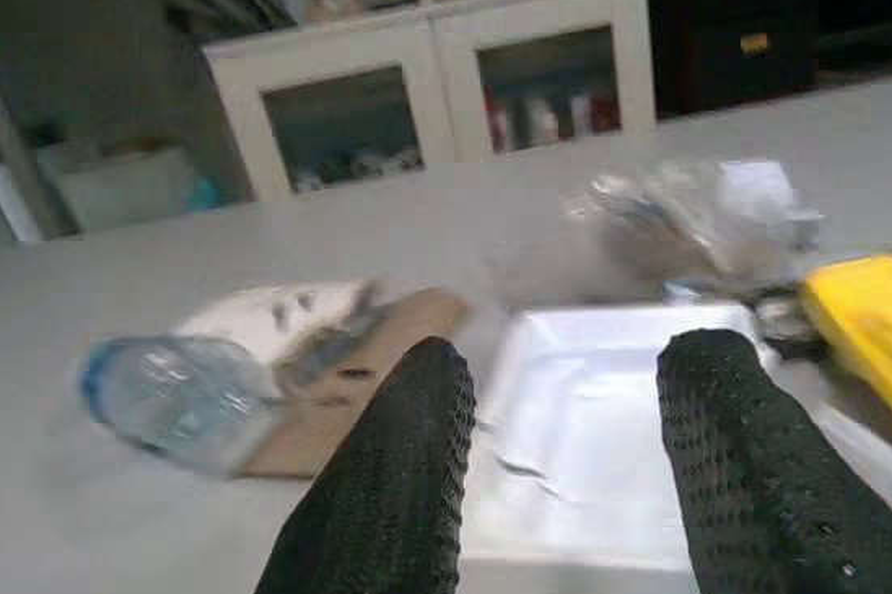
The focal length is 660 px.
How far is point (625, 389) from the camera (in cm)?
28.6
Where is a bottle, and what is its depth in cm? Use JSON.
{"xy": [186, 399], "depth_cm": 30.7}
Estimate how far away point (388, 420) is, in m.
0.08
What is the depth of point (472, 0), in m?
1.07
